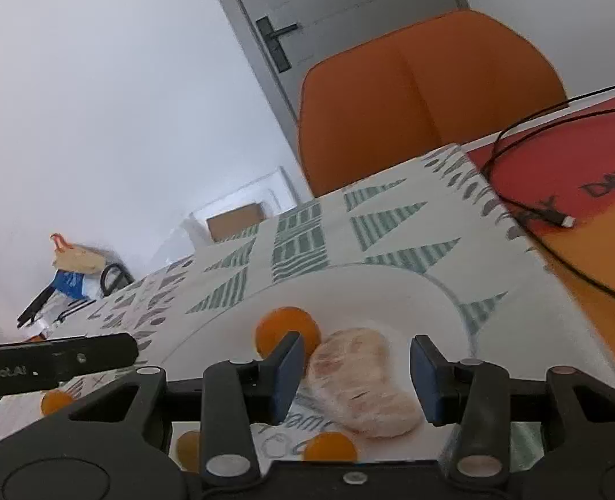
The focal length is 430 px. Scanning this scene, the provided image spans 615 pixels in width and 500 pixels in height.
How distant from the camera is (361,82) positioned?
728 mm

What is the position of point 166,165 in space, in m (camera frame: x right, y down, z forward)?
(-0.626, -0.363, 1.792)

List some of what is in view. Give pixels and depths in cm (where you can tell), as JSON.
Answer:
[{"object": "black cable", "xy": [601, 285]}, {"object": "peeled fruit", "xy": [362, 386], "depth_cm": 20.4}, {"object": "plate", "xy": [399, 296], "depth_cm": 23.5}]

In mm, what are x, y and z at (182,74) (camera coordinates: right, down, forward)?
(-532, -717, 1617)

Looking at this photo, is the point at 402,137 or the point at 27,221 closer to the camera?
the point at 402,137

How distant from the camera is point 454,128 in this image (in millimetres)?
720

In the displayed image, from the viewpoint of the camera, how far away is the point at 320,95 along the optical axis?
728 mm

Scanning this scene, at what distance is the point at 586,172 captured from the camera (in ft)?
1.020

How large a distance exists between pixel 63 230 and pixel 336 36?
1.604m

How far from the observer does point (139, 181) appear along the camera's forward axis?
1.825m

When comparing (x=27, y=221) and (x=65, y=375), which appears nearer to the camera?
(x=65, y=375)

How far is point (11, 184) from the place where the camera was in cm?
184.9

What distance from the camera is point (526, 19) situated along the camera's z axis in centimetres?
104.0

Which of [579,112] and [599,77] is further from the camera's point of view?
[599,77]

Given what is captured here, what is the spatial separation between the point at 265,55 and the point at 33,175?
1312 mm

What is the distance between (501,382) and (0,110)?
239.3cm

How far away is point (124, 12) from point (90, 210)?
936 millimetres

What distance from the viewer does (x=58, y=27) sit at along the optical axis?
1518 mm
